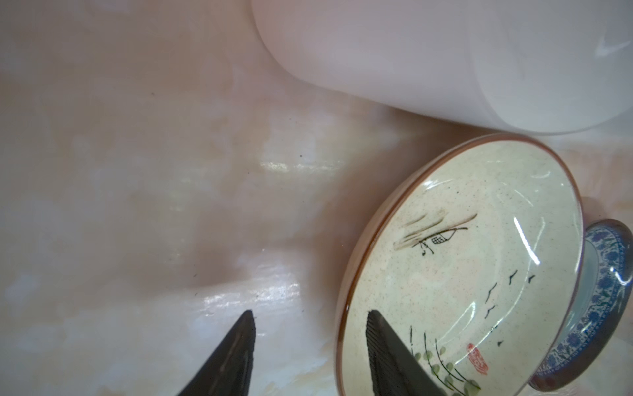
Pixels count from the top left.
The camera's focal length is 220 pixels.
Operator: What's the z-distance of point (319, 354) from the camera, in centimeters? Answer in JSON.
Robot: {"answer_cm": 13.5}
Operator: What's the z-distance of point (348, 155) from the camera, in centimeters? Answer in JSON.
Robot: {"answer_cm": 11.5}
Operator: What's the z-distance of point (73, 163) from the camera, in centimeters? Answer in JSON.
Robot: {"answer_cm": 8.2}
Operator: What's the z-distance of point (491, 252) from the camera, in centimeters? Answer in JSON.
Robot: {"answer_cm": 15.1}
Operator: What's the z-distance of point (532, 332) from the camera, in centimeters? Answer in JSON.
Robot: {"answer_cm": 15.9}
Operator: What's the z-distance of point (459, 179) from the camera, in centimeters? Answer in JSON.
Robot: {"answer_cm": 12.2}
